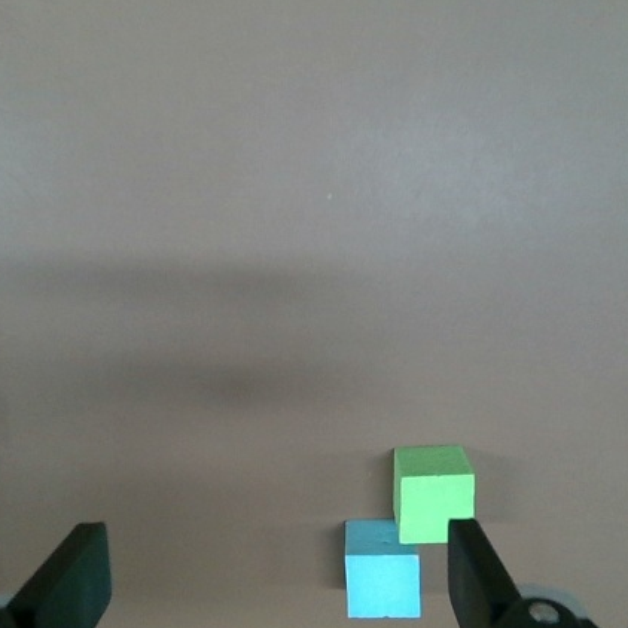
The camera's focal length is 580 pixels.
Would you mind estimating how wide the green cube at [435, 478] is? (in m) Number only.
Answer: 0.063
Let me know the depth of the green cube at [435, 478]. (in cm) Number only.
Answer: 46.1
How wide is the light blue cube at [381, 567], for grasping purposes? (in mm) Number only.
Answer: 61
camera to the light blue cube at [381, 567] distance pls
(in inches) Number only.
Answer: 18.8
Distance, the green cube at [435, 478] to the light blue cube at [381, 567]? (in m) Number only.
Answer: 0.091
